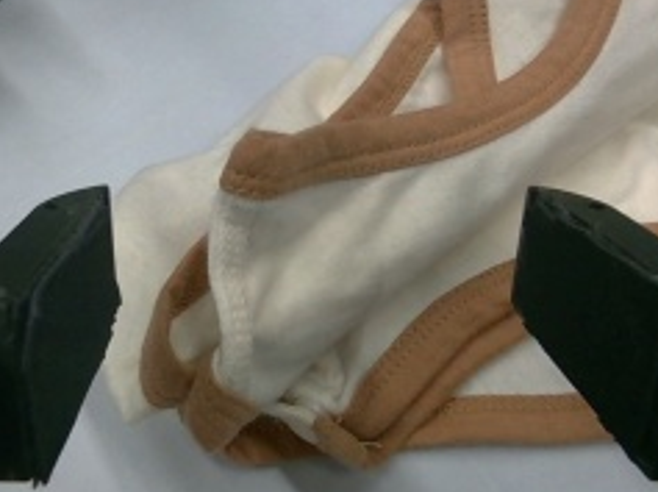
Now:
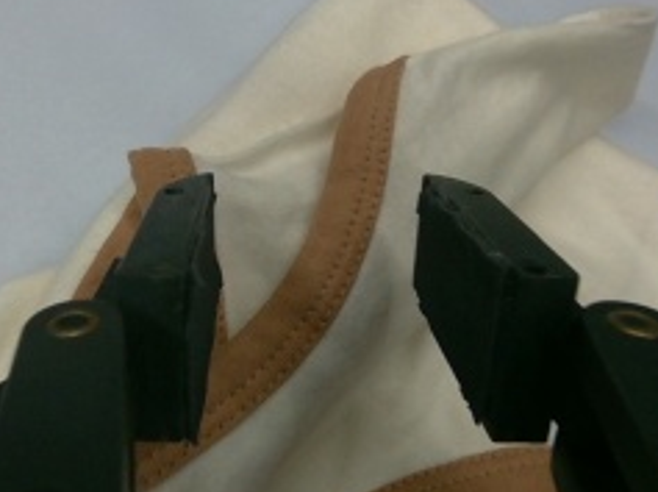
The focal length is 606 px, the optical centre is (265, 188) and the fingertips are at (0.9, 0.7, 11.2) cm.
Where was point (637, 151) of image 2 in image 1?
out of view
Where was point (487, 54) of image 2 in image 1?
out of view
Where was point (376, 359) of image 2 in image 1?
[592, 146]
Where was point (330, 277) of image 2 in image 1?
[581, 48]
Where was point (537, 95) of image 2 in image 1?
out of view
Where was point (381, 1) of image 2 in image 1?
out of view
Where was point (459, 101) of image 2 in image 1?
out of view
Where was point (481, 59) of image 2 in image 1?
out of view
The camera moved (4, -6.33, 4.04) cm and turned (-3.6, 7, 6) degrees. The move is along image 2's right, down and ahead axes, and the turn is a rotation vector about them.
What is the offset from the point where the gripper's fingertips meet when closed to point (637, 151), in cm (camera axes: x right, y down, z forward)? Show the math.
Same point in image 1: out of view, so can't triangulate
Depth by eye ~ 16.5 cm
Right of the camera = (x - centre x) * depth / focal length = (637 - 265) * 16.5 / 606 = 10.1 cm
Down from the camera = (y - centre y) * depth / focal length = (151 - 188) * 16.5 / 606 = -1.0 cm
Offset = (right, down, depth) - fingertips = (10.1, -1.0, 16.5) - (0.9, 0.7, 11.2) = (9.2, -1.7, 5.3) cm
Between the fingers? no
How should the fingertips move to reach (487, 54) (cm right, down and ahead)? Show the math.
Same point in image 1: out of view, so can't triangulate
Depth by eye ~ 12.4 cm
Right of the camera = (x - centre x) * depth / focal length = (487 - 265) * 12.4 / 606 = 4.5 cm
Down from the camera = (y - centre y) * depth / focal length = (54 - 188) * 12.4 / 606 = -2.7 cm
Offset = (right, down, depth) - fingertips = (4.5, -2.7, 12.4) - (0.9, 0.7, 11.2) = (3.6, -3.4, 1.2) cm
Between the fingers? no
